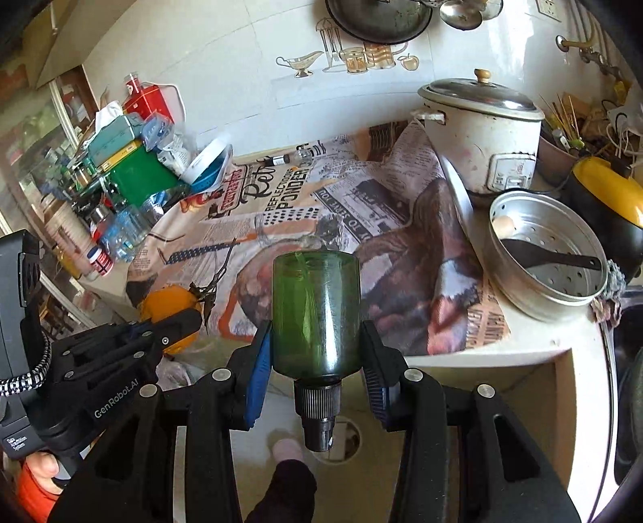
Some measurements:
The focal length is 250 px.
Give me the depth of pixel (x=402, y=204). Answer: 0.432 m
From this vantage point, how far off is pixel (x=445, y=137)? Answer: 0.339 m
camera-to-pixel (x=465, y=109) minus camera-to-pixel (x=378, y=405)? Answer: 0.202 m
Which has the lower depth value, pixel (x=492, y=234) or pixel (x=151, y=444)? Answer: pixel (x=151, y=444)
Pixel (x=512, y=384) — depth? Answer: 0.332 m
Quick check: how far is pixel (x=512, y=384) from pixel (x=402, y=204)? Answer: 0.417 m
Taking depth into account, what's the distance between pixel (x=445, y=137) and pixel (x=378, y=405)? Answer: 0.414 m
